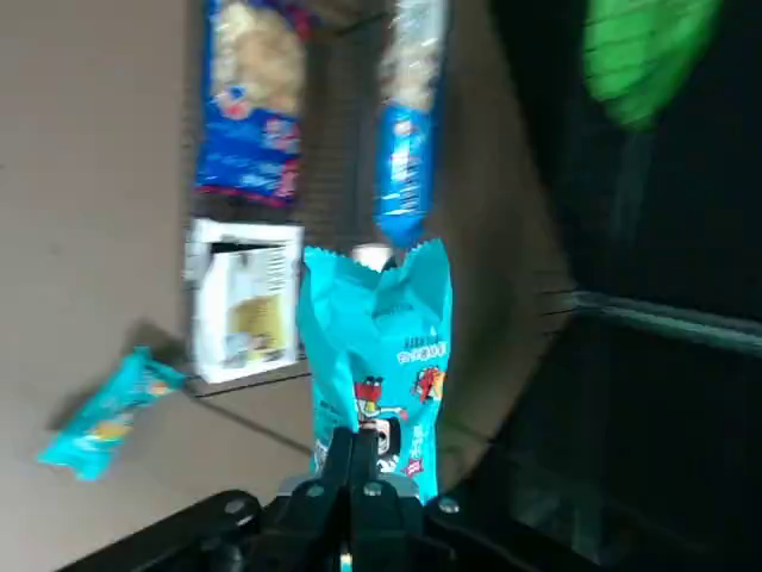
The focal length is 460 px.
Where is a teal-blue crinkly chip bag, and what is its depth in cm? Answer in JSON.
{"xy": [88, 441], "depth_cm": 40.5}
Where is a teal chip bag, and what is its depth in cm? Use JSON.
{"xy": [374, 328], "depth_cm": 14.7}
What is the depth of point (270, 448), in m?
0.58
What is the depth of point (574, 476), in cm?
85.6
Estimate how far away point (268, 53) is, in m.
0.44
